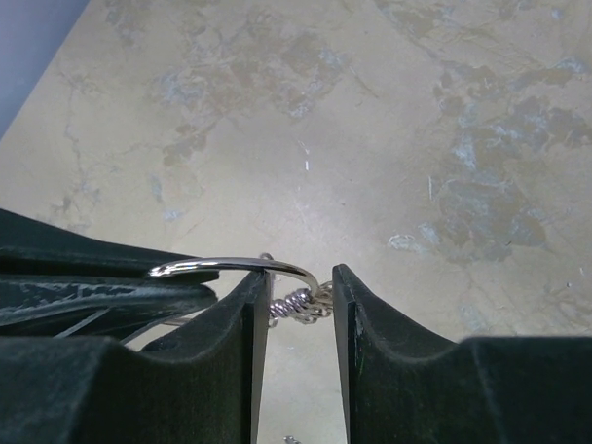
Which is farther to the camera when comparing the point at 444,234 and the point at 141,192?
the point at 141,192

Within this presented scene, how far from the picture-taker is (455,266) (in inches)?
11.80

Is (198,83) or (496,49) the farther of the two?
(198,83)

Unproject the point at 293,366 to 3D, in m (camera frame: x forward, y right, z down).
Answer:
(0.334, -0.002, 0.128)

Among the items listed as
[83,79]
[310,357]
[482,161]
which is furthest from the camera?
[83,79]

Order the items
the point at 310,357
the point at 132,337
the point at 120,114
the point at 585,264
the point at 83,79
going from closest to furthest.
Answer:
the point at 132,337 → the point at 585,264 → the point at 310,357 → the point at 120,114 → the point at 83,79

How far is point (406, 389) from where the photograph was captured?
0.162 ft

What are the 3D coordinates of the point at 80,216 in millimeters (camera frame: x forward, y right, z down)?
(467, -262, -6)

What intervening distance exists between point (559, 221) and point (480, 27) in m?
0.177

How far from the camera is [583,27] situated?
0.969 ft

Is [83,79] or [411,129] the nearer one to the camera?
[411,129]

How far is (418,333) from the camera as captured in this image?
0.080m

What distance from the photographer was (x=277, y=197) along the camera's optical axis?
1.214 ft

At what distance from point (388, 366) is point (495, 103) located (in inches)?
12.73

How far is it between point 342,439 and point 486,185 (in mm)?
238

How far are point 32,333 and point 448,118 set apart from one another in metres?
0.318

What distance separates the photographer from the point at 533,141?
29.4cm

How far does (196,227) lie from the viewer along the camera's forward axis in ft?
1.311

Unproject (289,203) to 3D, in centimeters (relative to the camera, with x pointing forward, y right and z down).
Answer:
(36.4, -0.6, -1.7)

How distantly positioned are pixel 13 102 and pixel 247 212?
0.446 metres

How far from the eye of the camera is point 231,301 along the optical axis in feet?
0.338

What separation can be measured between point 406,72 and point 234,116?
17.8cm

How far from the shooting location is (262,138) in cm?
38.8
